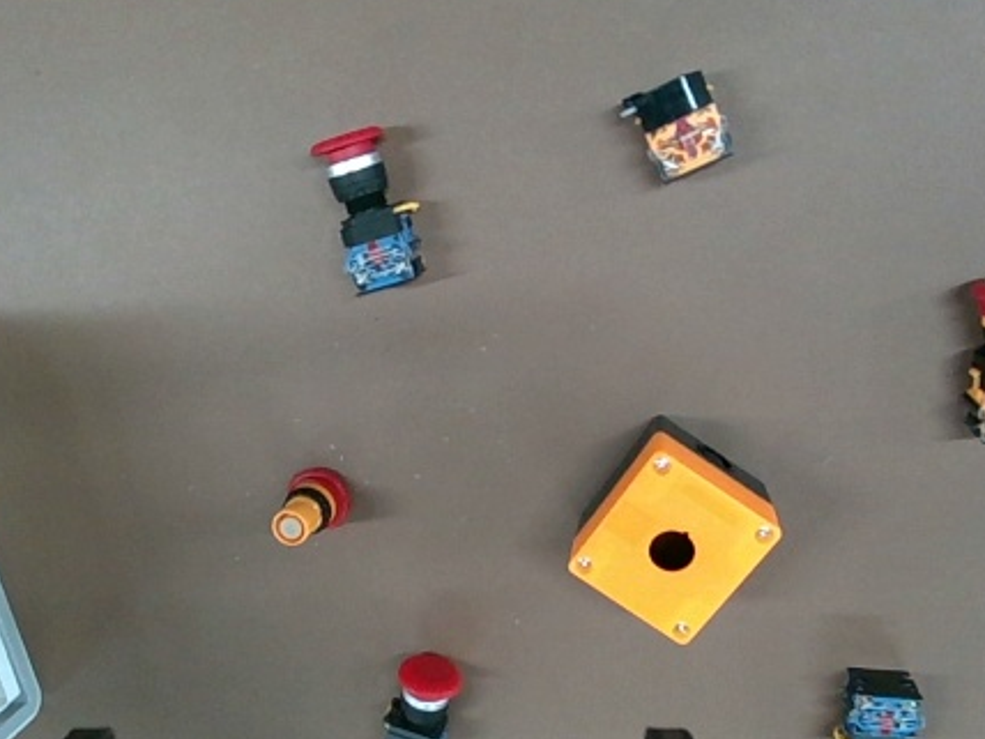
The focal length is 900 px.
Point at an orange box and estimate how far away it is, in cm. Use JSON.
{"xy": [682, 523], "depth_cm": 42.3}
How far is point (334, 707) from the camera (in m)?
0.578
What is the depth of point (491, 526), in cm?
51.4
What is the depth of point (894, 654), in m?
0.487
